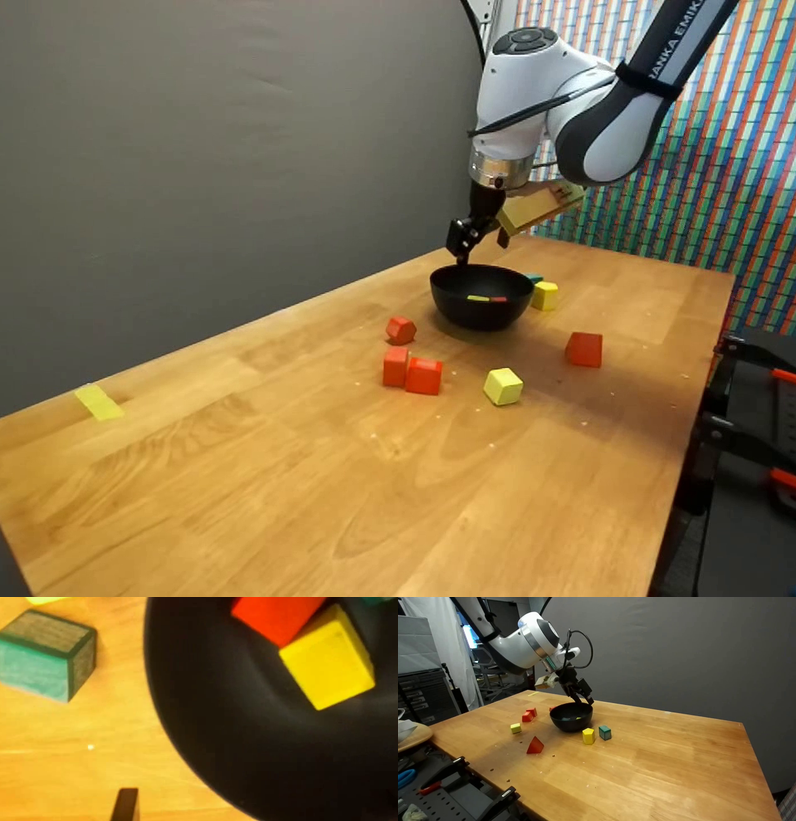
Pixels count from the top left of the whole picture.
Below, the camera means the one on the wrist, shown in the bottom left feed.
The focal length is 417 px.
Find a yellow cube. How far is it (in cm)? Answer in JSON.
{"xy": [329, 658], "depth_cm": 17.6}
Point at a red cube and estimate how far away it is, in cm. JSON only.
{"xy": [284, 602], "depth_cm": 16.9}
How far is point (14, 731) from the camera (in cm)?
29.8
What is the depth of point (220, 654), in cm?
18.8
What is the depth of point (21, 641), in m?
0.204
